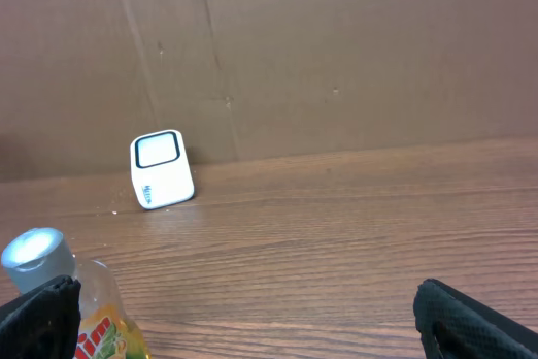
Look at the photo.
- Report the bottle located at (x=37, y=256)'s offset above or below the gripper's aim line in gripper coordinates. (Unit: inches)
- It's 1.8 inches down in the gripper's frame.
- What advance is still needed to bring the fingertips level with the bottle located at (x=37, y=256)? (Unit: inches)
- 2.8 inches in the pointing direction.
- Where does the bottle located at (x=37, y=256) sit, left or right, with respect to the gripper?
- Left, that's it.
